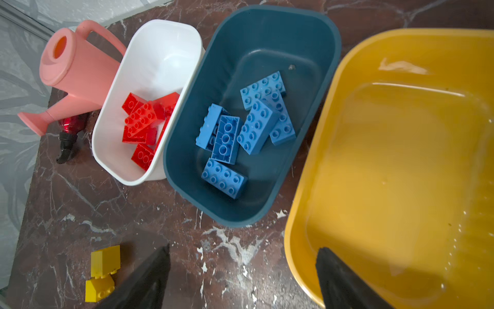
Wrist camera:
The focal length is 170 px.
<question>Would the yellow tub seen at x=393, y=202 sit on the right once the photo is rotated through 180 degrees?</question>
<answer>no</answer>
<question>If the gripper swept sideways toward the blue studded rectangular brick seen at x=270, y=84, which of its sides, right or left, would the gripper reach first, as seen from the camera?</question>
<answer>left</answer>
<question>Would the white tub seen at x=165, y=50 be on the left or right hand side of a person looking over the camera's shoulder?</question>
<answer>left</answer>
